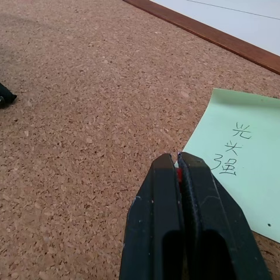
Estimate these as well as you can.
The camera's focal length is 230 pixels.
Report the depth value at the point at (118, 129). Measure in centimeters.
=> The camera is 12.7 centimeters from the point at (118, 129).
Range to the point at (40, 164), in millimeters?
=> I'd estimate 115 millimeters.
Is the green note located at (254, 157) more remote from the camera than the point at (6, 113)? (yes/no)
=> No
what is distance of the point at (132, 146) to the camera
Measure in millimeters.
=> Roughly 119 millimeters.
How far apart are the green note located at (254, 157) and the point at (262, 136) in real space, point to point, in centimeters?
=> Approximately 1.6 centimeters.
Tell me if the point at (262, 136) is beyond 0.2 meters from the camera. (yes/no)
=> No
